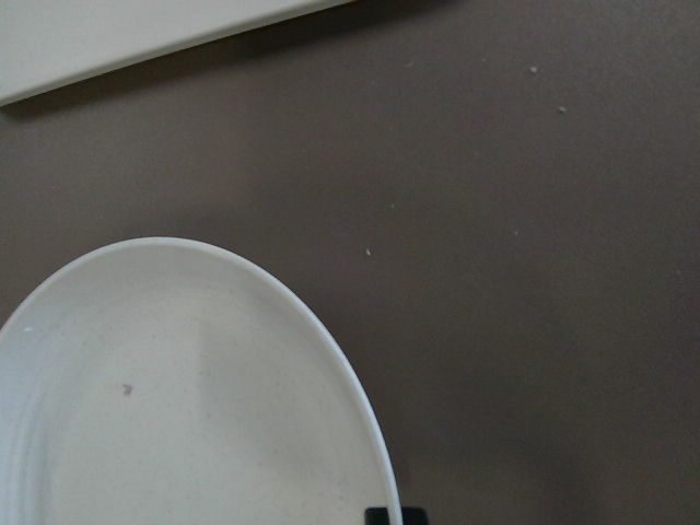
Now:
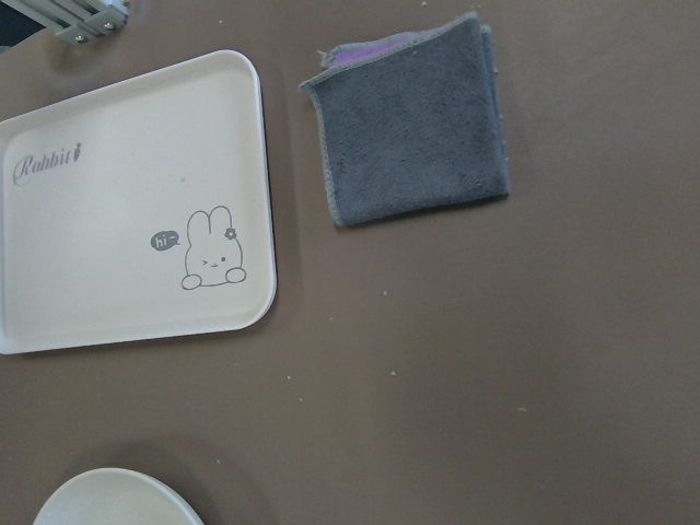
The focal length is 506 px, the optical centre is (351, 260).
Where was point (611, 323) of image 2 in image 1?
out of view
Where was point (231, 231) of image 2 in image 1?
out of view
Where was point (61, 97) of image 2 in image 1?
out of view
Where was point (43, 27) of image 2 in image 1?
out of view
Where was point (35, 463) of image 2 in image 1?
[16, 289]
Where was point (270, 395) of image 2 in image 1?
[484, 112]
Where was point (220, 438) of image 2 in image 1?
[368, 209]
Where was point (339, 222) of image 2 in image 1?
out of view
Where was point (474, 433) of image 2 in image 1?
out of view
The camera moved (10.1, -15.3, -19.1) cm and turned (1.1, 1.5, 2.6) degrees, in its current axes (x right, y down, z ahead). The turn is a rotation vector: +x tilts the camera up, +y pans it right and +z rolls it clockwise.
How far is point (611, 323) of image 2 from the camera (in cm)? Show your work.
Same point in image 1: out of view, so can't triangulate
Depth by eye ≈ 30.6 cm
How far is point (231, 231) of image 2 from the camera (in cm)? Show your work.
Same point in image 1: out of view, so can't triangulate
Depth by eye ≈ 39.8 cm
